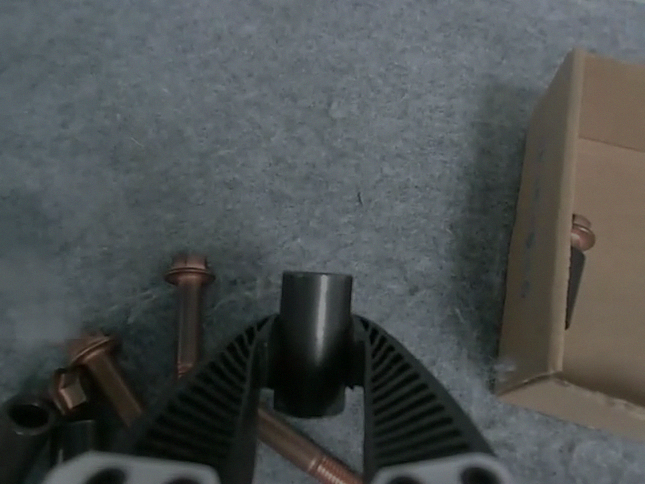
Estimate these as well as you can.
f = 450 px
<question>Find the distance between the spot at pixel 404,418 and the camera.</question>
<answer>Roughly 8.8 centimetres.</answer>
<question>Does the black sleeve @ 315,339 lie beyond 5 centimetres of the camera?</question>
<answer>Yes.</answer>
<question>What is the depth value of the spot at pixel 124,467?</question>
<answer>Roughly 7.1 centimetres.</answer>
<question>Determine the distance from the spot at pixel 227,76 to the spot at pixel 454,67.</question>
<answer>Roughly 12.9 centimetres.</answer>
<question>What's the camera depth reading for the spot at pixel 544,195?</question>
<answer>Roughly 18.0 centimetres.</answer>
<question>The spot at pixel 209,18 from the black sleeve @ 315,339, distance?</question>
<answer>Roughly 24.1 centimetres.</answer>
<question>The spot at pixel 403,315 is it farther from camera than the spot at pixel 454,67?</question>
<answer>No.</answer>
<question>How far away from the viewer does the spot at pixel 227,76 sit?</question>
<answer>Roughly 25.3 centimetres.</answer>
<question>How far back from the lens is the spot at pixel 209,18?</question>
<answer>Roughly 27.4 centimetres.</answer>
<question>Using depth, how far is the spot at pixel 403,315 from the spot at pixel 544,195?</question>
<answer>Roughly 7.4 centimetres.</answer>
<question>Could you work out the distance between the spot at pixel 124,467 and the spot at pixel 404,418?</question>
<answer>Roughly 4.9 centimetres.</answer>
